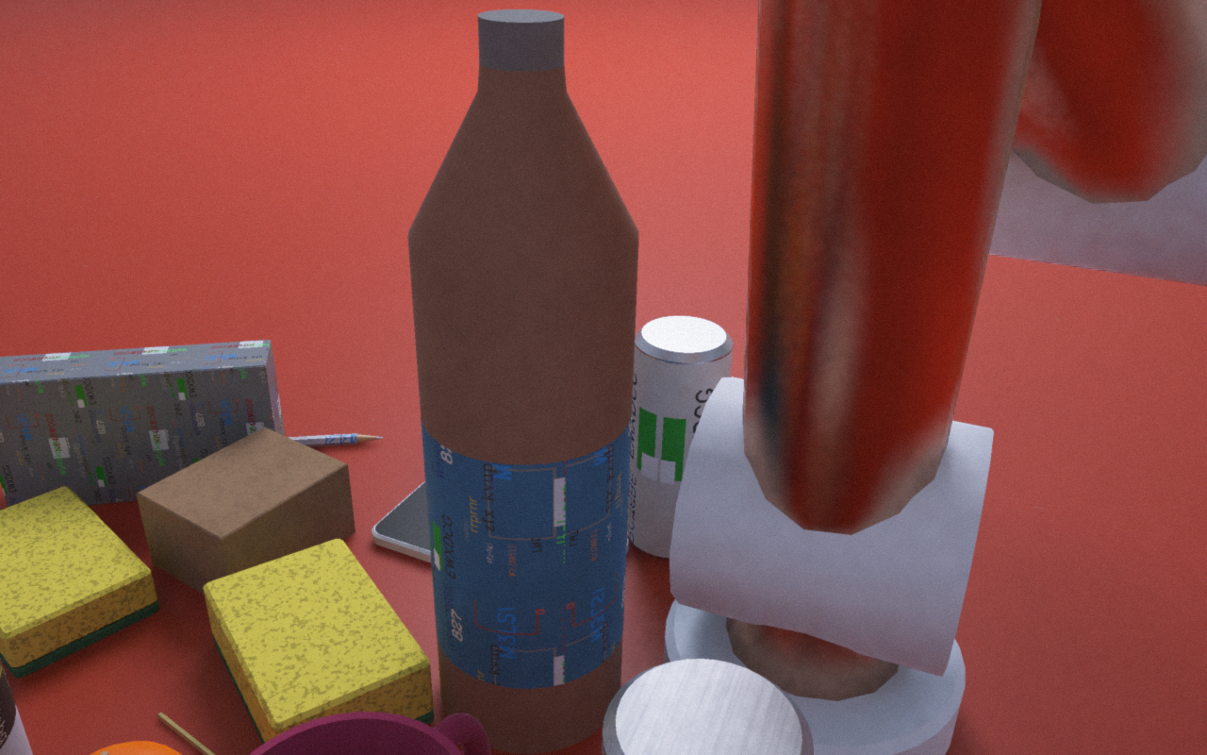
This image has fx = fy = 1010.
Query: Give me the range from the camera to the spot at pixel <338, 569>. In centimetres, please. Round it.
Result: 51
Query: What is the Euclidean distance between the spot at pixel <569, 468> and the box at <245, 508> in centimetres? Round it.
Result: 23
Query: Which is closest to the camera between the box at <245, 508> and the sponge at <315, 642>?
Result: sponge
Query: How far back from the lens is the spot at pixel <994, 238> in centimetres? Round it.
Result: 43
Query: Tell me the depth offset from the spot at pixel <869, 572> to the spot at pixel <22, 452>. In centimetres, please. Round it.
Result: 20
